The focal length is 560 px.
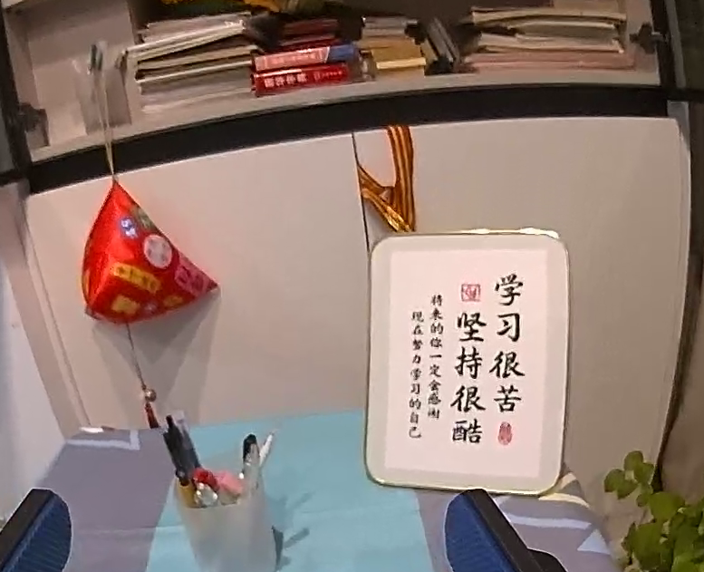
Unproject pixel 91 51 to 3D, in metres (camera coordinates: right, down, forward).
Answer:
(-0.401, -0.393, 0.778)

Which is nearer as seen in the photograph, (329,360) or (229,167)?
(229,167)

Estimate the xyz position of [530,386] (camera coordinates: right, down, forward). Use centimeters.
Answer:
(16.6, 8.8, 49.1)

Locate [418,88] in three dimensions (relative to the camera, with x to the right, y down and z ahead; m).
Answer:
(0.099, -0.278, 0.752)

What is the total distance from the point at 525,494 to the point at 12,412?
0.822 m

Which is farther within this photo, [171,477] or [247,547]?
[171,477]

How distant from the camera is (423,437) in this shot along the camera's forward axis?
20.23 inches

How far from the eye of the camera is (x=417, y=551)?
0.433m

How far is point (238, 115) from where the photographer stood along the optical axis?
0.762m

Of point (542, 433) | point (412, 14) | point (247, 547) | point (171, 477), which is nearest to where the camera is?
point (247, 547)

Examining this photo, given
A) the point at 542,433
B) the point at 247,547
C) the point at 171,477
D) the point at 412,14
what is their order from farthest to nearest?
the point at 412,14 → the point at 171,477 → the point at 542,433 → the point at 247,547

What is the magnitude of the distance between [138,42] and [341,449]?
688 mm

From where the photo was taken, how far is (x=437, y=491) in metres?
0.505

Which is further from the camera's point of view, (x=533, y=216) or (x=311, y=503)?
(x=533, y=216)

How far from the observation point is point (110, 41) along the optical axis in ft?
2.551

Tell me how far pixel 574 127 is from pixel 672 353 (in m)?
0.433

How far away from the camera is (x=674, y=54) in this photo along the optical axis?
2.339ft

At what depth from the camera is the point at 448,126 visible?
2.481 feet

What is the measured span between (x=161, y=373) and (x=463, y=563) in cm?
83.3

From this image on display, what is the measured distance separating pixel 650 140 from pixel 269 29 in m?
0.628

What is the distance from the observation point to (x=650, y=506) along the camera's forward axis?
2.156 feet

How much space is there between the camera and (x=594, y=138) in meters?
0.760

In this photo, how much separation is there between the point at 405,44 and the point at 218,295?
1.583 feet
